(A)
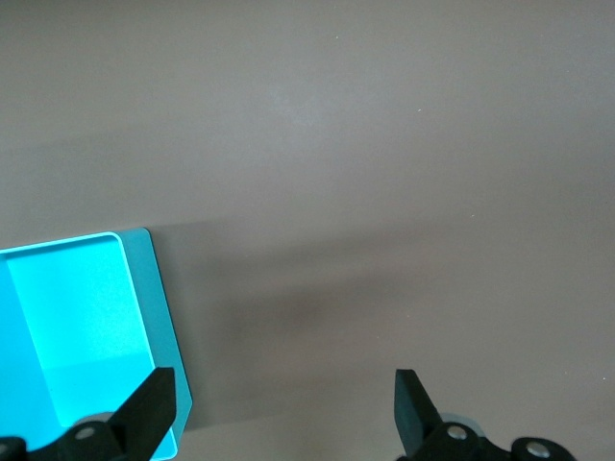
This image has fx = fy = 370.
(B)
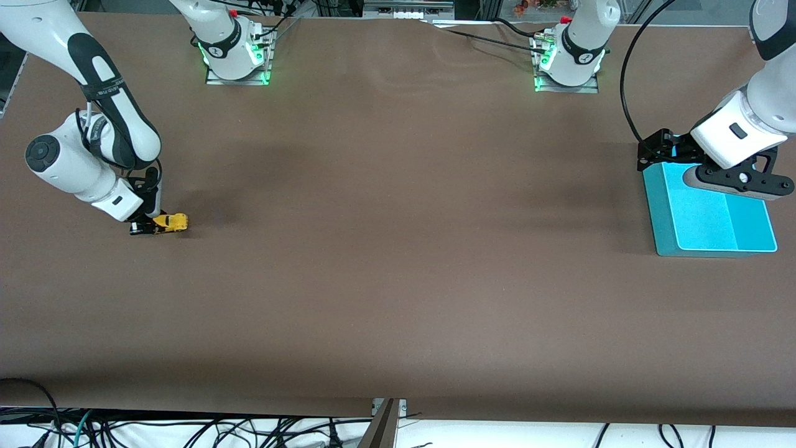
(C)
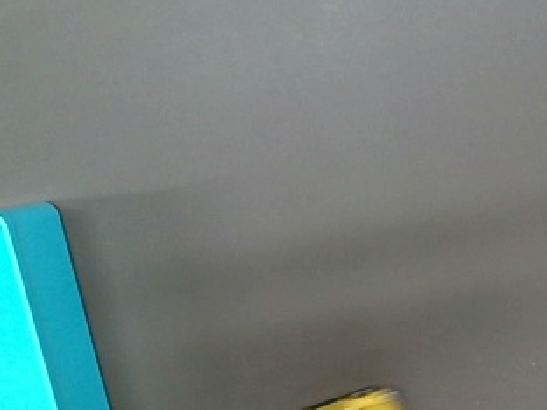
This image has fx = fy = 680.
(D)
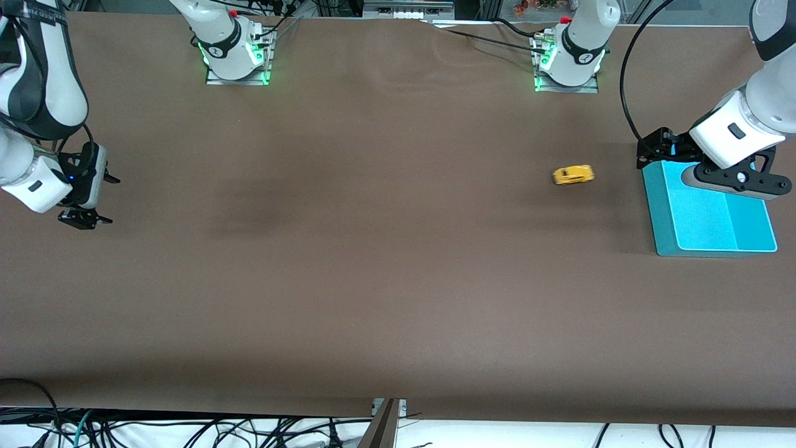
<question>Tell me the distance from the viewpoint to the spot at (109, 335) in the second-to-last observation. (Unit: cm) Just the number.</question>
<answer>59.0</answer>
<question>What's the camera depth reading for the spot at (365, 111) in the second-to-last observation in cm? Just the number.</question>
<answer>53.7</answer>
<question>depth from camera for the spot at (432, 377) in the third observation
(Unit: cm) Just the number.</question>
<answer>56.6</answer>
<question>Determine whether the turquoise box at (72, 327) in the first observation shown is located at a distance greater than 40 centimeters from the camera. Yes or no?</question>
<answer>yes</answer>
